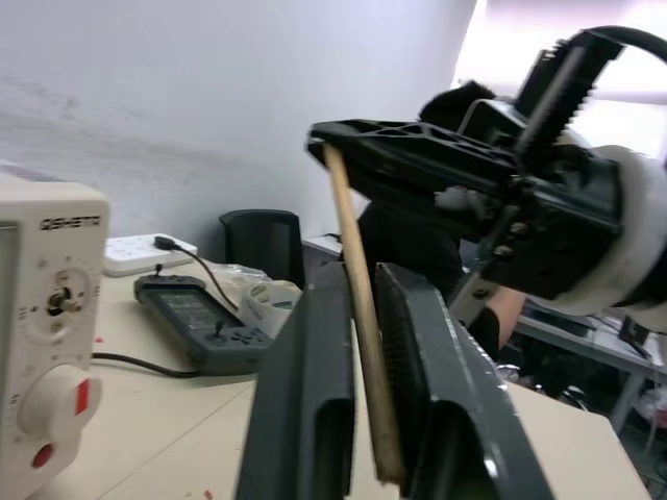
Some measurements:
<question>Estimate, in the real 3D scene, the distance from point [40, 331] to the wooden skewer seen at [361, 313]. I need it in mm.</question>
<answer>~178 millimetres</answer>
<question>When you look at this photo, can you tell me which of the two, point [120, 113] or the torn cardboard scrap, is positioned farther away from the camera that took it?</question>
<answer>not visible</answer>
